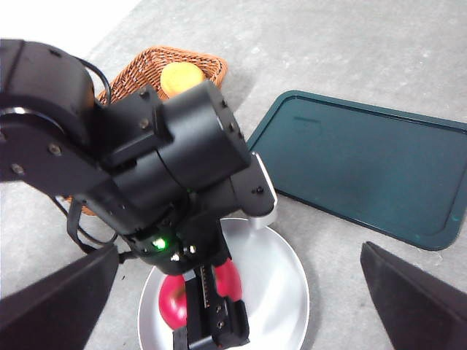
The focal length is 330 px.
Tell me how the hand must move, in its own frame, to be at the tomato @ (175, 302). Move 0.059 metres to the left, 0.148 metres down and 0.136 metres forward.
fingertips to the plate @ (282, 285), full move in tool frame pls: 0.043 metres to the right, 0.157 metres down and 0.170 metres forward.
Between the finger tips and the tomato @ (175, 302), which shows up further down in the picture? The tomato @ (175, 302) is further down in the picture.
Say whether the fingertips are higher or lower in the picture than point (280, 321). In the picture, the fingertips appear higher than point (280, 321).
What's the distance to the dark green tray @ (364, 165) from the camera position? About 0.388 metres from the camera.
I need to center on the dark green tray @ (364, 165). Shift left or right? Right!
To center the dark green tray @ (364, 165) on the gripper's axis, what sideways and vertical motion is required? The sideways and vertical offset from the gripper's axis to the dark green tray @ (364, 165) is 0.147 metres to the right and 0.059 metres down.
